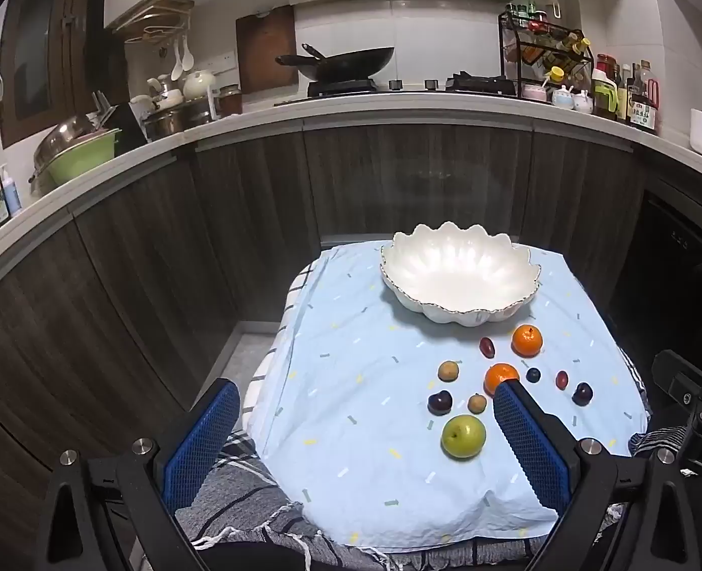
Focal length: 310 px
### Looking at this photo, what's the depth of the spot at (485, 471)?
Approximately 0.266 meters.

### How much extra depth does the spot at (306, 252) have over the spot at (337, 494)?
It's 0.656 meters farther away.

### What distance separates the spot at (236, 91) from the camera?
1.037 meters or so.

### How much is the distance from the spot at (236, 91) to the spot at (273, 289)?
approx 0.843 meters

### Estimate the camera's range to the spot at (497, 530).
It's roughly 0.226 meters from the lens.

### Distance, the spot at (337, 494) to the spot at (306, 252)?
Best guess: 0.737 meters.

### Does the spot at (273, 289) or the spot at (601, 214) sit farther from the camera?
The spot at (273, 289) is further away.

